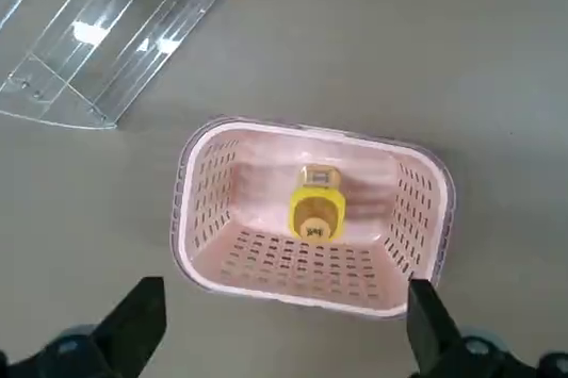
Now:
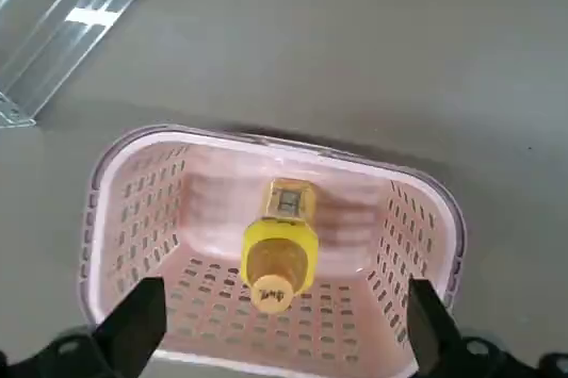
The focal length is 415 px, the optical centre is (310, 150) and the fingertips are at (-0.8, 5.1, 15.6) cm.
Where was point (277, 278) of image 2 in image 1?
[318, 219]
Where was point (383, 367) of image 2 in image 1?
[397, 299]
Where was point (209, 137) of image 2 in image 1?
[262, 125]
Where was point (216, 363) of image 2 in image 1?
[271, 296]
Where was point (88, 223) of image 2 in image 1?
[178, 190]
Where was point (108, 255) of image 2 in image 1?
[190, 215]
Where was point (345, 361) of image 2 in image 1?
[367, 297]
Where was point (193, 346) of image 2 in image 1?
[252, 285]
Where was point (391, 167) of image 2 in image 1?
[399, 144]
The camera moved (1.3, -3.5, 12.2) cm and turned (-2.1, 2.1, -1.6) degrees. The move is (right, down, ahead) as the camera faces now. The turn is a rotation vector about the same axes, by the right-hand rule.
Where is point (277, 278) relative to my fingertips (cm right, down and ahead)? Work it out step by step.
In image 1: (318, 219)
Lens distortion: small
Without the rotation = (318, 219) rotated by (2.1, -2.1, 1.6) degrees = (301, 203)
Shift in y = 203 - 278 = -75 px
Pixels from centre = 203 - 150 = 53 px
Depth = (focal length × move down - pixels from centre × move ahead) / shift = (415 × (-3.5) - 53 × 12.2) / (-75) = (-1452.5 - 646.6) / (-75) = -2099.1 / (-75) = 28.0 cm
Right of the camera = (x - centre x) × depth / focal length = (277 - 310) × 28.0 / 415 = -2.2 cm
Down from the camera = (y - centre y) × depth / focal length = (278 - 150) × 28.0 / 415 = 8.6 cm
From the fingertips = (right, down, depth) - fingertips = (-2.2, 8.6, 28.0) - (-0.8, 5.1, 15.6) = (-1.4, 3.5, 12.4) cm
Between the fingers? no
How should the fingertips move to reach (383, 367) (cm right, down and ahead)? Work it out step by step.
In image 1: (397, 299)
Lens distortion: small
Without the rotation = (397, 299) rotated by (2.1, -2.1, 1.6) degrees = (376, 283)
Shift in y = 283 - 367 = -84 px
Pixels from centre = 283 - 150 = 133 px
Depth = (focal length × move down - pixels from centre × move ahead) / shift = (415 × (-3.5) - 133 × 12.2) / (-84) = (-1452.5 - 1622.6) / (-84) = -3075.1 / (-84) = 36.6 cm
Right of the camera ≈ 6.4 cm
Down from the camera ≈ 19.4 cm
From the fingertips = (right, down, depth) - fingertips = (6.4, 19.4, 36.6) - (-0.8, 5.1, 15.6) = (7.2, 14.3, 21.0) cm
Between the fingers? no
